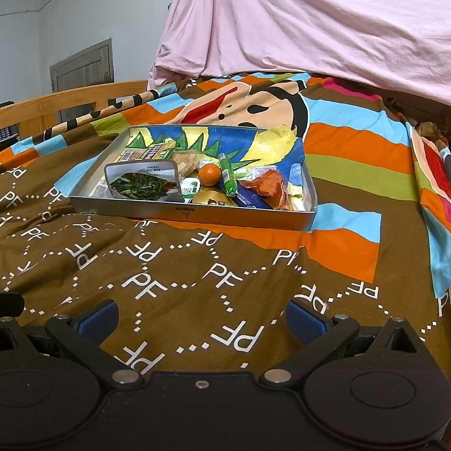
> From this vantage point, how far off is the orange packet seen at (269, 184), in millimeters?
roughly 354 millimeters
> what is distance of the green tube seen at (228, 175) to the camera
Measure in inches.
roughly 14.3 inches
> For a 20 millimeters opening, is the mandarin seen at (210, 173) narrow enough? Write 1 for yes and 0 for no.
0
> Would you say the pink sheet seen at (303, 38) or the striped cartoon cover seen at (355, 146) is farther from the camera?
the pink sheet
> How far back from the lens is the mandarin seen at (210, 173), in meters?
roughly 0.367 meters
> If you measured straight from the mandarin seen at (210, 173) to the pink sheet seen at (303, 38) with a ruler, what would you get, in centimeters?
roughly 58.0 centimeters
